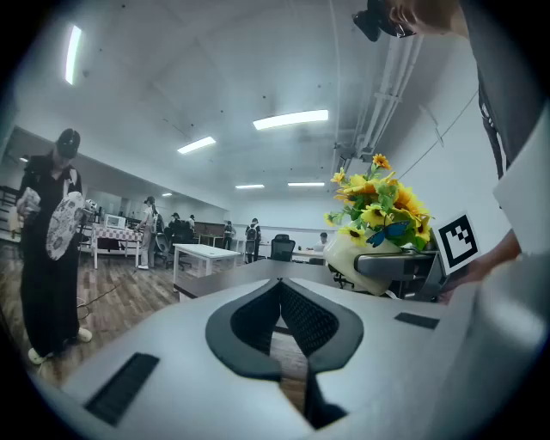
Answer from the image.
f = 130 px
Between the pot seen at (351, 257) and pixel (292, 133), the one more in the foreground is the pot seen at (351, 257).
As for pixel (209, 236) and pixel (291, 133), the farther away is pixel (209, 236).
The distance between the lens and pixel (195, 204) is 7.00 meters.
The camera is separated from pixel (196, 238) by 6.29 meters.
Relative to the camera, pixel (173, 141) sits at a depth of 2.99 meters.
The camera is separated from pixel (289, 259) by 2.43 meters.
